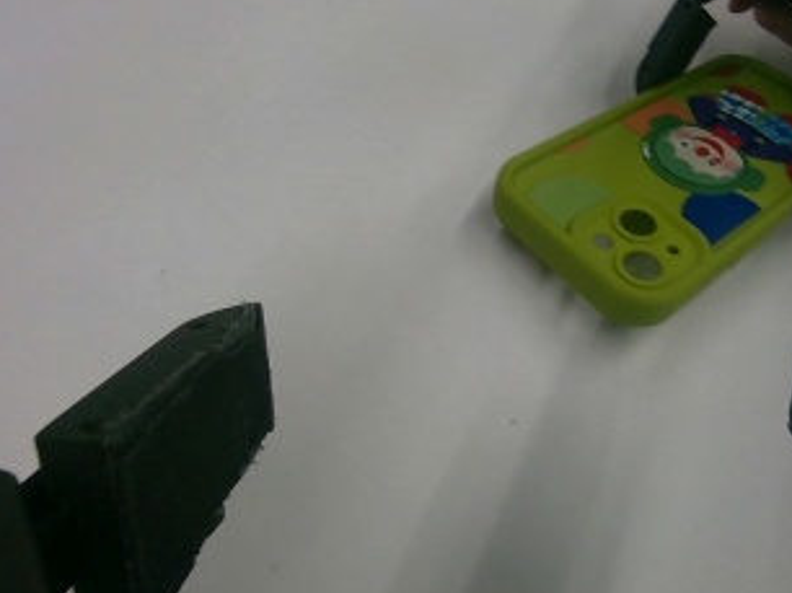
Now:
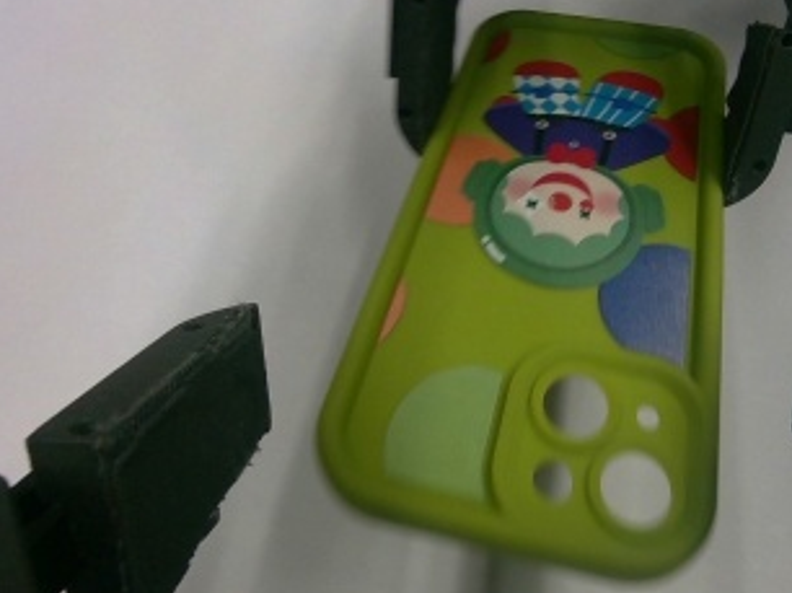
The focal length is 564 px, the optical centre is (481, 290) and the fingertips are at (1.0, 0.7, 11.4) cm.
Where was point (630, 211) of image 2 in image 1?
[741, 176]
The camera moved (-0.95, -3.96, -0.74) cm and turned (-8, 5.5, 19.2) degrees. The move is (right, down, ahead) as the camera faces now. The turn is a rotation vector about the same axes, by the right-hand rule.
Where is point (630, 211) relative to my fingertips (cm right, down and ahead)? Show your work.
Same point in image 1: (741, 176)
Lens distortion: small
Corrected for the turn = (741, 176) rotated by (8, -5.5, -19.2) degrees = (625, 25)
Shift in y = 25 − 211 = -186 px
Pixels from centre = 25 − 290 = -265 px
Depth = (focal length × move down − pixels from centre × move ahead) / shift = (564 × (-3.96) − (-265) × (-0.74)) / (-186) = (-2233.44 − 196.1) / (-186) = -2429.54 / (-186) = 13.1 cm
Right of the camera = (x − centre x) × depth / focal length = (630 − 481) × 13.1 / 564 = 3.5 cm
Down from the camera = (y − centre y) × depth / focal length = (211 − 290) × 13.1 / 564 = -1.8 cm
From the fingertips = (right, down, depth) − fingertips = (3.5, -1.8, 13.1) − (1.0, 0.7, 11.4) = (2.5, -2.5, 1.7) cm
Is that point where the fingertips would close? no
